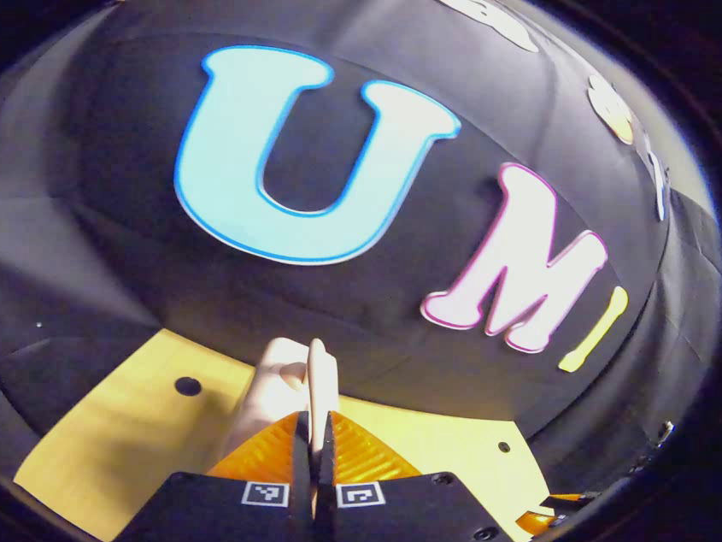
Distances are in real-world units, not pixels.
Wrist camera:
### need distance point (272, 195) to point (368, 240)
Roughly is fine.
Approx. 14 centimeters.

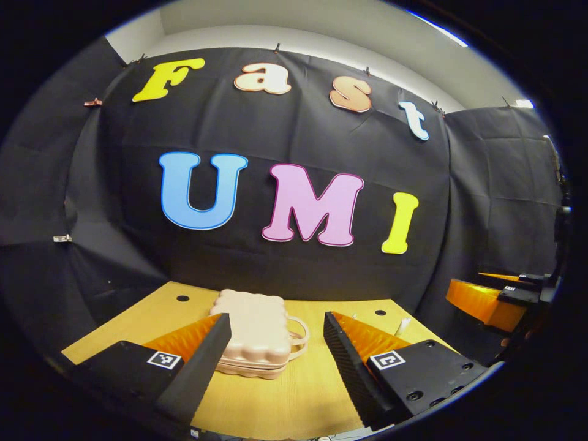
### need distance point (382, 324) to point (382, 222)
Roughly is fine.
Approx. 46 centimeters.

